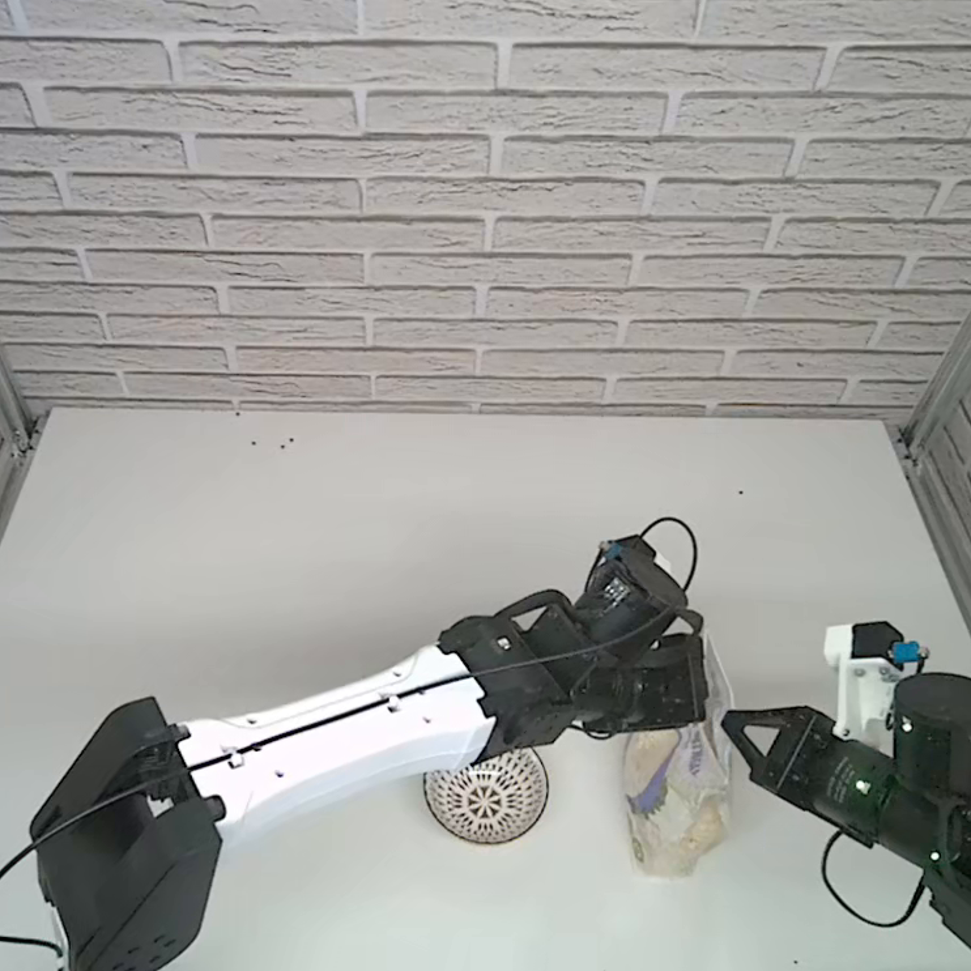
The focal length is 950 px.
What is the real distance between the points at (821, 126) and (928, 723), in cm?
65.5
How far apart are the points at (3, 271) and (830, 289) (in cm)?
95.6
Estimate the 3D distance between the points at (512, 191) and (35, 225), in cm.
52.1
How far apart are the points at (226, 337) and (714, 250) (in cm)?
57.9
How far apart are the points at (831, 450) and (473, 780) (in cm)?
66.8
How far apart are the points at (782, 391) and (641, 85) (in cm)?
46.6
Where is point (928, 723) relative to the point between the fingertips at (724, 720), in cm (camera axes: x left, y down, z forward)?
-5.8, -4.0, -19.8
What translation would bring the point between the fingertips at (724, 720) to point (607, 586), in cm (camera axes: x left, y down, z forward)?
12.6, -11.9, -16.1
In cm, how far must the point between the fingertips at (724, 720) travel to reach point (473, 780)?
26.0
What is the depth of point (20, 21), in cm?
87.3
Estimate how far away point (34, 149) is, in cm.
97.1
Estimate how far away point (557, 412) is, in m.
1.241
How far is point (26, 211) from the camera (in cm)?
103.0
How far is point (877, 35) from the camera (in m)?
0.884
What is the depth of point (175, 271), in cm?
107.8
